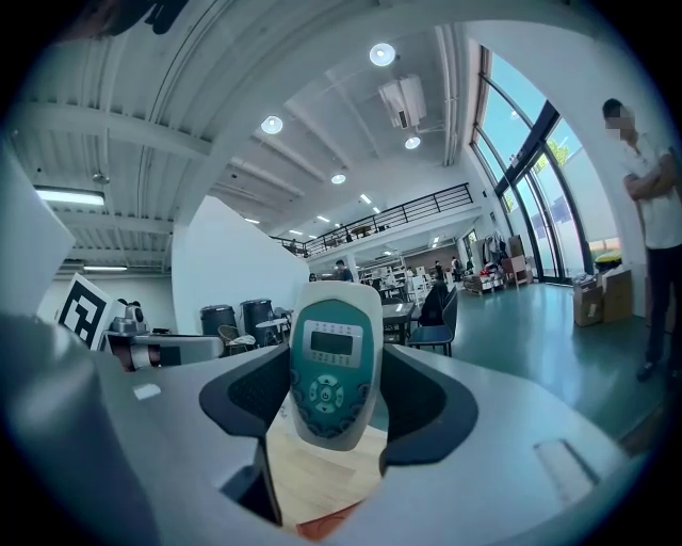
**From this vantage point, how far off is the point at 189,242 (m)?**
2.106 meters.

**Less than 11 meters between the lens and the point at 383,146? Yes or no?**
Yes.

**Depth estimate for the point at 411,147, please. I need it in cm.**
421.3 centimeters.

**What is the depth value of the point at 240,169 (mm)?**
5243 millimeters.

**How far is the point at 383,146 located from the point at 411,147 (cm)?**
147.7 centimeters.

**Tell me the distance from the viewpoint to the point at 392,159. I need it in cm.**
573.8 centimeters.

